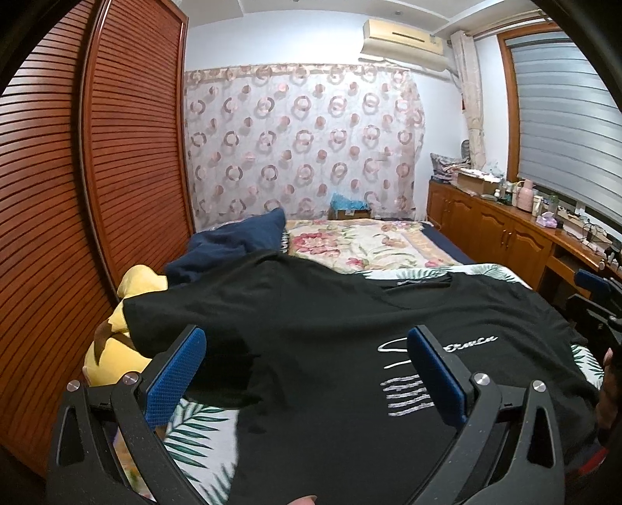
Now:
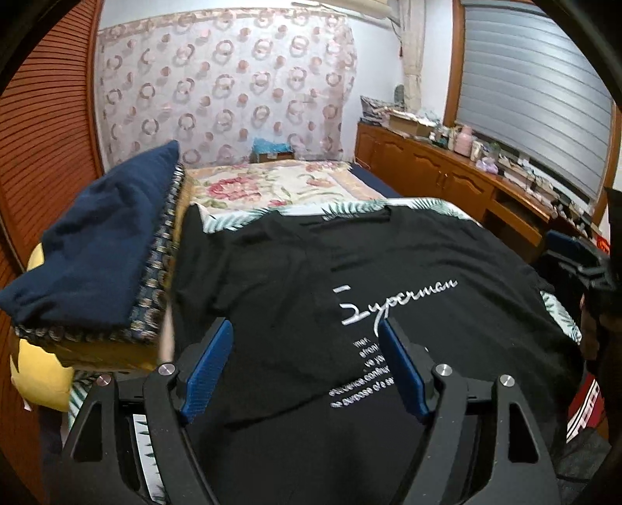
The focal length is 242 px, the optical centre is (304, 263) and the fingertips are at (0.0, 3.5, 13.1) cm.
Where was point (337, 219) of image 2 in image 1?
[408, 284]
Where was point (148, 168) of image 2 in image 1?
[266, 232]
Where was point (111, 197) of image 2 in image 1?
[237, 251]
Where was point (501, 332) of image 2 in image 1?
[526, 378]
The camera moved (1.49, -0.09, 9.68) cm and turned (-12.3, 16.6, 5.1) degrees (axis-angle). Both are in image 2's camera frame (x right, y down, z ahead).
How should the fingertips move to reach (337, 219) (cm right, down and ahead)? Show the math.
In image 1: (408, 284)
Lens distortion: small
Without the rotation = (408, 284) rotated by (12.3, -16.6, -5.1) degrees = (332, 226)
Disparity in y = 226 - 219 = 7 px, too small to triangulate
Depth by eye ≈ 34.1 cm
Right of the camera ≈ 4.8 cm
Down from the camera ≈ -6.3 cm
From the fingertips = (right, down, depth) - fingertips = (4.8, -6.3, 34.1) - (0.0, 3.5, 13.1) = (4.8, -9.8, 21.0) cm
If I closed now, would that point be between the fingertips? no
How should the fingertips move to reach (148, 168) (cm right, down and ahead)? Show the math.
In image 1: (266, 232)
Lens distortion: too large to triangulate
Depth by eye ≈ 22.2 cm
Right of the camera ≈ -18.2 cm
Down from the camera ≈ -11.1 cm
From the fingertips = (right, down, depth) - fingertips = (-18.2, -11.1, 22.2) - (0.0, 3.5, 13.1) = (-18.2, -14.6, 9.1) cm
If I closed now, would that point be between the fingertips? no
